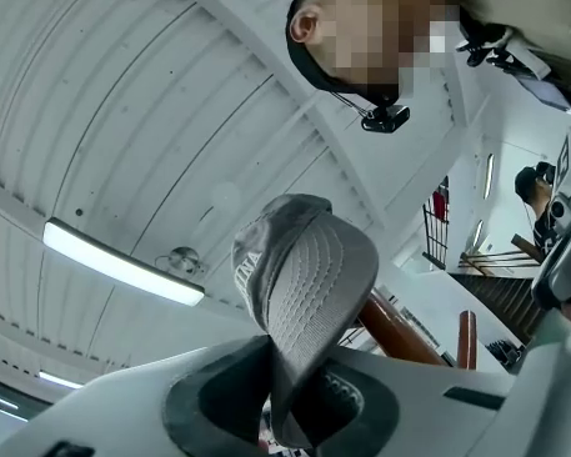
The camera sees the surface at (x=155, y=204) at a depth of 119 cm.
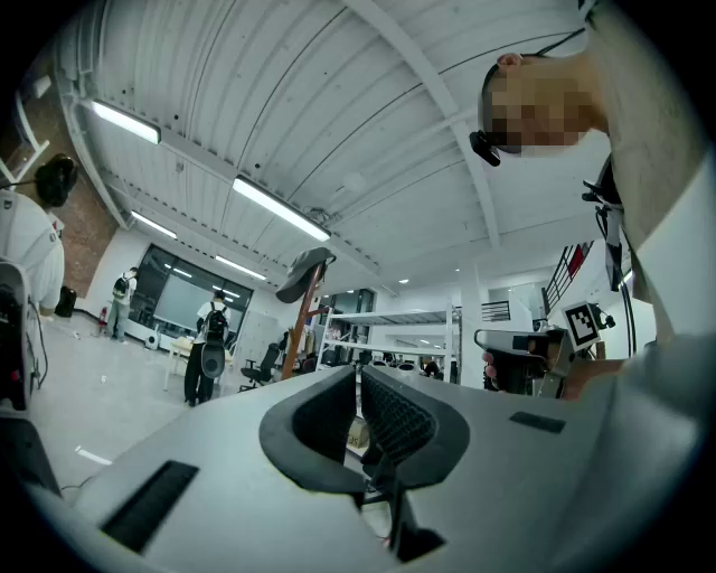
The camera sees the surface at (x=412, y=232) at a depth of 214 cm.
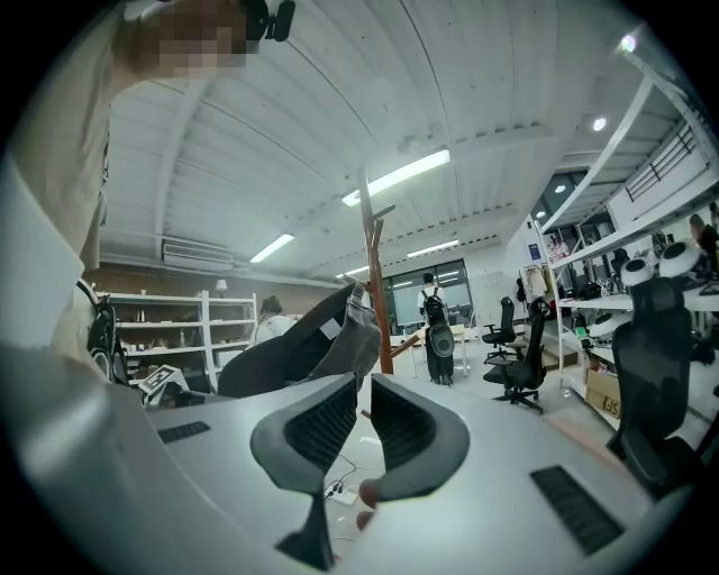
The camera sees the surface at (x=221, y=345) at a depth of 253 cm.
